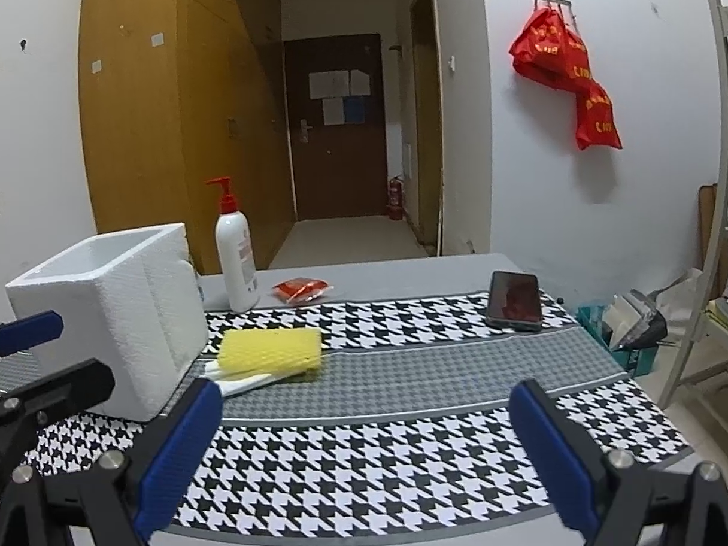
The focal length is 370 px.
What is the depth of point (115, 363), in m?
0.274
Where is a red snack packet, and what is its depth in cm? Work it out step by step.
Pixel: (296, 290)
Edge pixels: (276, 295), (328, 283)
Apparent size = sqrt((328 - 276)^2 + (295 - 283)^2) = 53 px
Actual size: about 8.2 cm
Distance = focal length * actual size / apparent size = 370 * 8.2 / 53 = 57.2 cm
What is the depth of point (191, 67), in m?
1.342
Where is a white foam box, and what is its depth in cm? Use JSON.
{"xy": [126, 296], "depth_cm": 28.2}
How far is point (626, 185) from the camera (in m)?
1.333
